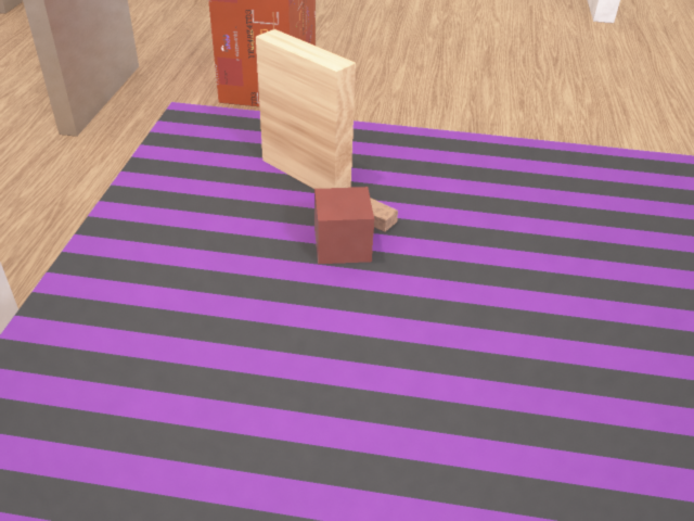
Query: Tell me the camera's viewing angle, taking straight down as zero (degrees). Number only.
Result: 50
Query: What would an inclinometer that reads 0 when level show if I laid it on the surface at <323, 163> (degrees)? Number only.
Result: 90
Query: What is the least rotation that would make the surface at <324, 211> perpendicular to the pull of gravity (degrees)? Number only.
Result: 0
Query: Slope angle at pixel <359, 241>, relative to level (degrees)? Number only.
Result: 90
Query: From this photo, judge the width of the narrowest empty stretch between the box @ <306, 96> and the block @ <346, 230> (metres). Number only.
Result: 0.042
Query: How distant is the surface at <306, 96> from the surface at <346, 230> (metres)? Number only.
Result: 0.124
